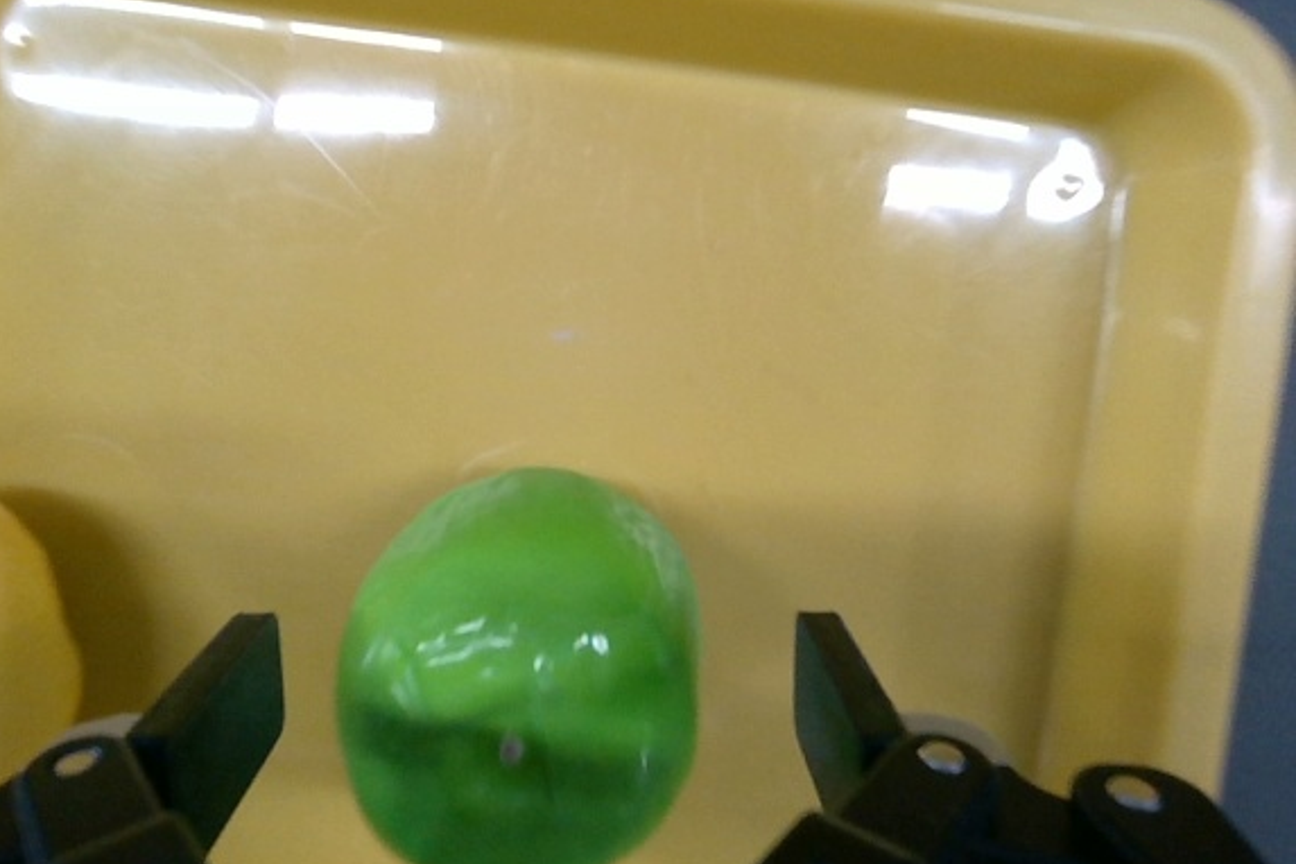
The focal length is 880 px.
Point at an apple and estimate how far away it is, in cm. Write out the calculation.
Position in the image: (516, 668)
Opposite edges: (338, 671), (697, 671)
Span in pixels = 697 - 338 = 359 px
Physical span ≈ 6.5 cm
Depth = focal length × physical span / span in pixels = 880 × 6.5 / 359 = 15.9 cm
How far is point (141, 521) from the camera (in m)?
0.21
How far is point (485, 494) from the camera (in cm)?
18.4
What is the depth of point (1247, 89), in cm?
18.5
